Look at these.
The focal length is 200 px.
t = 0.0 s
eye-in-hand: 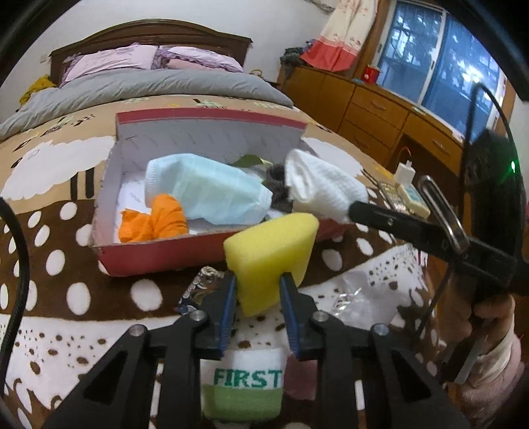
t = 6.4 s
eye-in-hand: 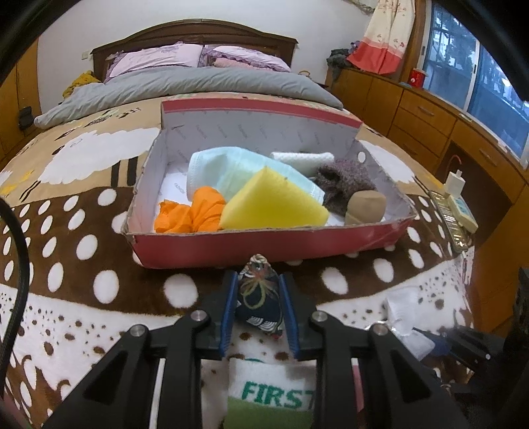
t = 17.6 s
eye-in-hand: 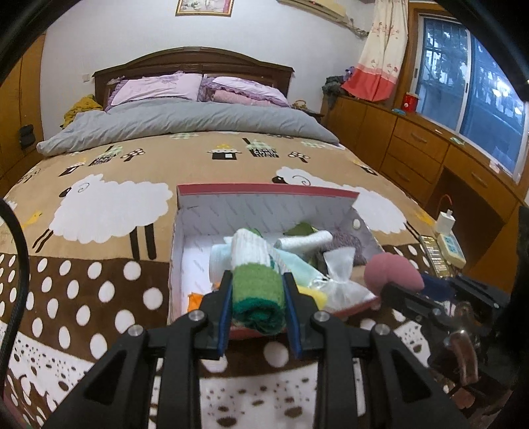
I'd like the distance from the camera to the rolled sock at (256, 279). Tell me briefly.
Somewhere near 4.0in.
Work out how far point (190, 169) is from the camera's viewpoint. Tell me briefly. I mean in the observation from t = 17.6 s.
Point (190, 169) sits about 19.4in away.
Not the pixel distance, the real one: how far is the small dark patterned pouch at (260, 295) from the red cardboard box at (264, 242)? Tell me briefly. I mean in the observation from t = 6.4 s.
Looks like 1.6in.
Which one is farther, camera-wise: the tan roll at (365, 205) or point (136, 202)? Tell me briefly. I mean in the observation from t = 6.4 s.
Looks like the tan roll at (365, 205).
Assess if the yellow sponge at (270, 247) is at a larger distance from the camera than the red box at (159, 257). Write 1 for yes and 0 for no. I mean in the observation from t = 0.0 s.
0
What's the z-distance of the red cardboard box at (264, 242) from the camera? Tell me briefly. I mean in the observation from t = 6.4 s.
Roughly 5.6in from the viewpoint.
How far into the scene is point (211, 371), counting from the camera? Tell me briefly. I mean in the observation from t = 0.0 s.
Somewhere near 3.9in.
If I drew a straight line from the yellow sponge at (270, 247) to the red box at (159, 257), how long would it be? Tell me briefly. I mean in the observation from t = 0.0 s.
That's roughly 3.6in.
